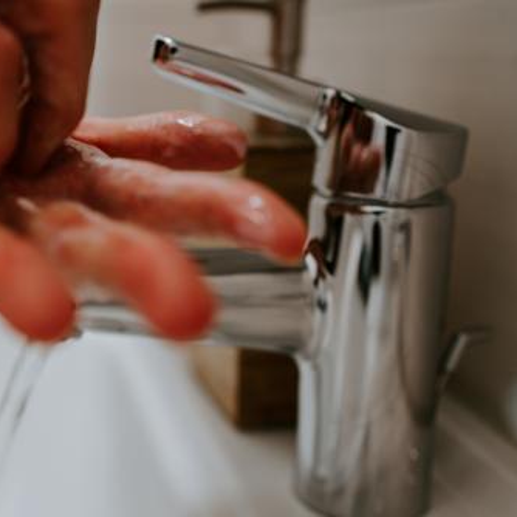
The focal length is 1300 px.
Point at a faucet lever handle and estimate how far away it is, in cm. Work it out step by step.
Pixel: (333, 126)
Edge pixels: (154, 48), (454, 178)
Size in pixels = √((454 - 154)² + (178 - 48)²) = 327 px
True size ≈ 10.6 cm
Depth = focal length · true size / size in pixels = 1300 · 10.6 / 327 = 42.1 cm
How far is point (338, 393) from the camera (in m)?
0.462
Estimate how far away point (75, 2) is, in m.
0.331
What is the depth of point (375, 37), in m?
0.577
